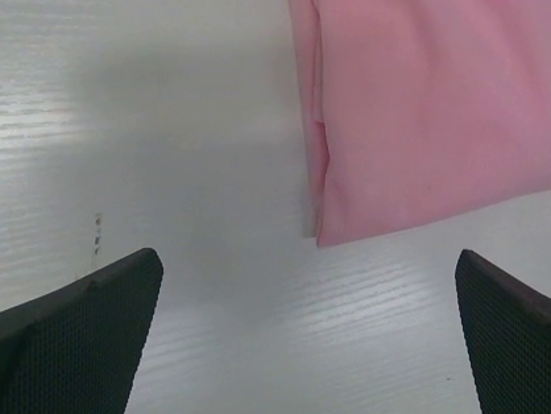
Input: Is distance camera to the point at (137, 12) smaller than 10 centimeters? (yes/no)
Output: No.
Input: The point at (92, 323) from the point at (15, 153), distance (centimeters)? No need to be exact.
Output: Around 15 centimeters.
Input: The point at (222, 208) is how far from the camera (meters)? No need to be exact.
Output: Around 0.26 meters.
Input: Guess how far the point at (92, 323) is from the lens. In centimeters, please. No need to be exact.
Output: Around 11 centimeters.
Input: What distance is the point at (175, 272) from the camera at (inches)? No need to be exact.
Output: Around 10 inches.
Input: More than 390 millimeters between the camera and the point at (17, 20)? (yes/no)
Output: No.
